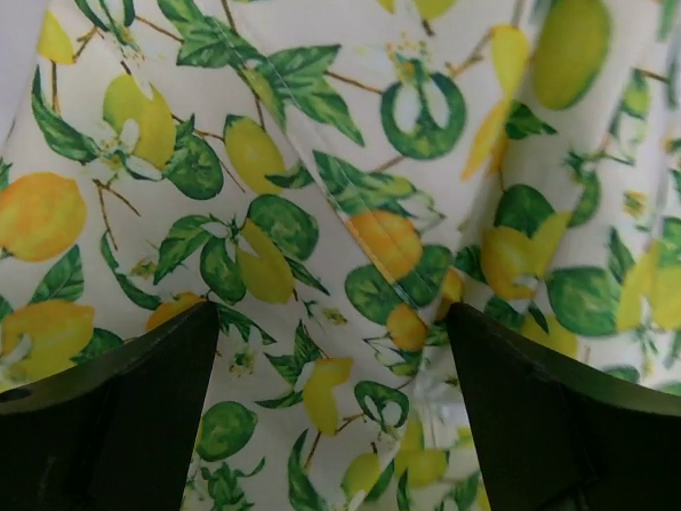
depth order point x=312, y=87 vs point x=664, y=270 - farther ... point x=664, y=270
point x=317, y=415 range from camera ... 14.5 cm
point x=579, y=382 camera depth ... 8.3 cm
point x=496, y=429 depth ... 10.8 cm
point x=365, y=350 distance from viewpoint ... 13.5 cm
